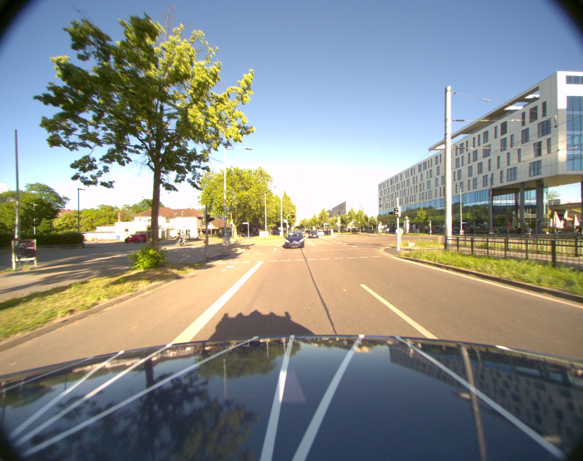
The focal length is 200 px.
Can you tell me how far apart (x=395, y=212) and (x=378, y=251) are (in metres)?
2.86

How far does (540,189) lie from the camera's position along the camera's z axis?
4006 centimetres

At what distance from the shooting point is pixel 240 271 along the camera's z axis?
8.95 metres

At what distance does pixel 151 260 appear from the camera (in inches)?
299

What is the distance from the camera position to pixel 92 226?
7670 centimetres

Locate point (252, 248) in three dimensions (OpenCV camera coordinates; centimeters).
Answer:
(-393, 157, 2015)

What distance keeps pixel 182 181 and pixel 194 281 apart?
5.07 meters

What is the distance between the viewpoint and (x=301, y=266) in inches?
376

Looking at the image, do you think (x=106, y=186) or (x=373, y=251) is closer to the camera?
(x=106, y=186)

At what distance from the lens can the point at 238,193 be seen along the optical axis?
39634 mm

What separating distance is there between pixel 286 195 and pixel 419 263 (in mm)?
48517

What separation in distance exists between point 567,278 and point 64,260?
22.6 metres

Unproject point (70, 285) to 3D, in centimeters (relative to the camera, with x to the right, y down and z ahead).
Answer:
(-745, 175, 686)

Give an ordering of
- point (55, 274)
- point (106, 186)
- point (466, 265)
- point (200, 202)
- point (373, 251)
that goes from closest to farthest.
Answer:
point (466, 265) → point (106, 186) → point (55, 274) → point (373, 251) → point (200, 202)

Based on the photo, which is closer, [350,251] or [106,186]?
[106,186]

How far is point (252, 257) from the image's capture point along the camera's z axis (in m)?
13.6

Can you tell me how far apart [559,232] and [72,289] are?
220ft

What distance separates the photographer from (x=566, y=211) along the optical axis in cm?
5547

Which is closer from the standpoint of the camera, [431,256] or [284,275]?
[284,275]

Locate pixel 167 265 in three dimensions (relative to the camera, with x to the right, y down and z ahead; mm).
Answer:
(-5092, 1354, 8356)

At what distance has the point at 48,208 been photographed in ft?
96.9

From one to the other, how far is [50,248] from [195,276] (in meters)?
21.3

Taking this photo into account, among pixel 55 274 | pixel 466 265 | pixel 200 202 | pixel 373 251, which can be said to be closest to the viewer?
pixel 466 265
